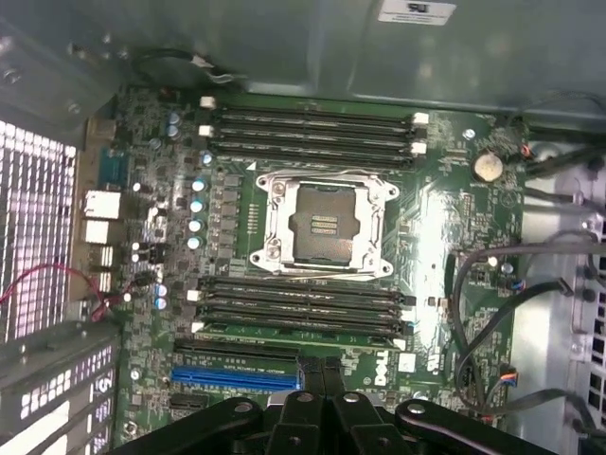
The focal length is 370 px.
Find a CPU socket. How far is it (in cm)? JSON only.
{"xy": [325, 217], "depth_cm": 26.9}
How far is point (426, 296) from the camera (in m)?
0.269
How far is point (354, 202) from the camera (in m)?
0.269
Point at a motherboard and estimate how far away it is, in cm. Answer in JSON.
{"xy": [297, 227], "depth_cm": 26.9}
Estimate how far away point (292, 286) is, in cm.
26.9
